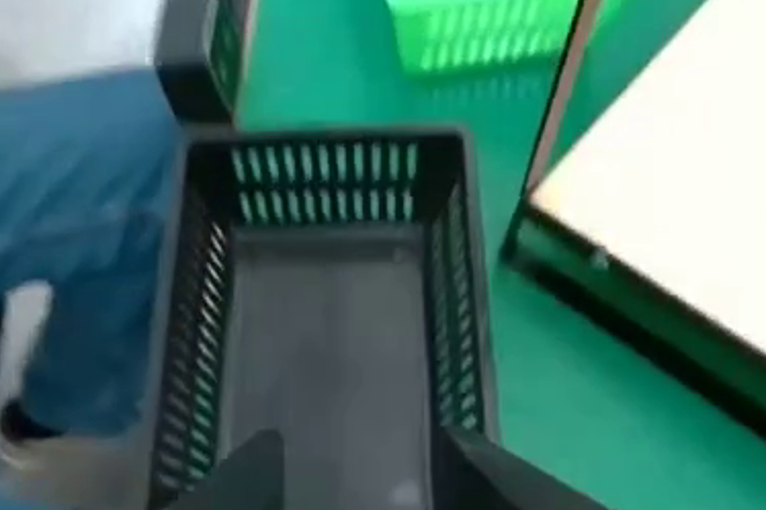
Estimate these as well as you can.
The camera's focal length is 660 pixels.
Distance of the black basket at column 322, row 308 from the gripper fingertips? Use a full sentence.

The separation between the fingertips and the black basket at column 322, row 308 measures 177 mm.

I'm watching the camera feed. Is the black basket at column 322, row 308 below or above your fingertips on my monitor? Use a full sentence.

In the picture, the black basket at column 322, row 308 is above the fingertips.

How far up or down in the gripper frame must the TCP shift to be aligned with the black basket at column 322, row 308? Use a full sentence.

The gripper's vertical error to the black basket at column 322, row 308, expressed in its own frame, is 31 mm down.

